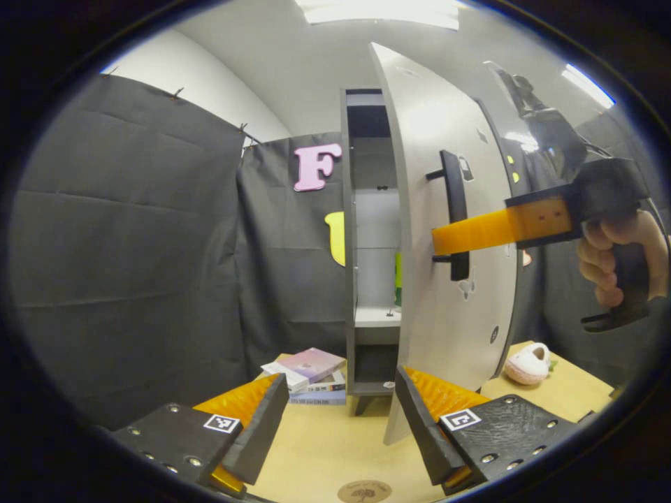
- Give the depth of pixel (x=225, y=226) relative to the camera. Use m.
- 1.057 m
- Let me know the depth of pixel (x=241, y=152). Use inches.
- 47.9 in
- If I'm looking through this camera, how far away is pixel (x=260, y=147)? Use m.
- 1.234 m
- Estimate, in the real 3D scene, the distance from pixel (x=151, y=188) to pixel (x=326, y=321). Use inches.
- 41.9 in
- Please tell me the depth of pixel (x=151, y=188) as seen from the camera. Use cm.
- 65.9 cm
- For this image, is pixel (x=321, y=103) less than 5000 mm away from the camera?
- Yes
